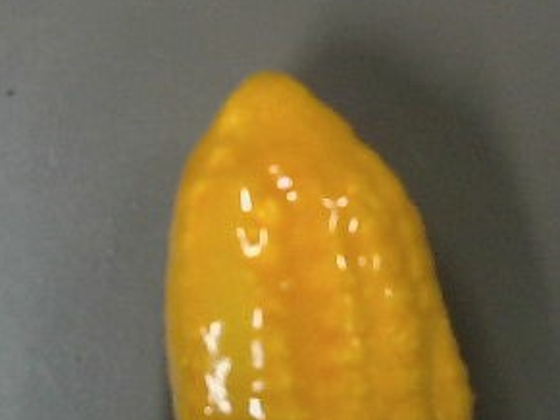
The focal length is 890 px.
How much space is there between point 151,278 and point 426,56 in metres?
0.055

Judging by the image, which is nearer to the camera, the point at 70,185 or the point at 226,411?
the point at 226,411

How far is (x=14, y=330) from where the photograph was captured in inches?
5.65

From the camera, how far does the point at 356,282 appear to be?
11.2 cm

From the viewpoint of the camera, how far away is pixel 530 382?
0.146 metres

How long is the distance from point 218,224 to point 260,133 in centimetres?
1.3

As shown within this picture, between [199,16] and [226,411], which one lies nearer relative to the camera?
[226,411]

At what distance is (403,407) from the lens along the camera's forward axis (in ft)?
0.371

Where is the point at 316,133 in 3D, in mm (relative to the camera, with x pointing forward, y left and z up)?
(114, -5, 10)

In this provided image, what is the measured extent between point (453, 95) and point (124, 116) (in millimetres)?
51

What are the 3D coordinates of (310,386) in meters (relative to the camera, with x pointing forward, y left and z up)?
(0.112, -0.004, -0.022)

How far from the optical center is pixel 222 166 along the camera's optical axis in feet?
0.372

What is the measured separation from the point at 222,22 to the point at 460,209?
47 mm

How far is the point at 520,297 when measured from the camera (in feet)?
0.471

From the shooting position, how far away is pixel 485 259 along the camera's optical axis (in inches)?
5.60

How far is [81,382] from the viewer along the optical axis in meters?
0.145

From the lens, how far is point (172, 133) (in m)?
0.138

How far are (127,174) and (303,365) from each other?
4.6cm

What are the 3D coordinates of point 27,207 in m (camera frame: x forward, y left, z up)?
(0.140, 0.040, 0.000)

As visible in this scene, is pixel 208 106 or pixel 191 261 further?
pixel 208 106
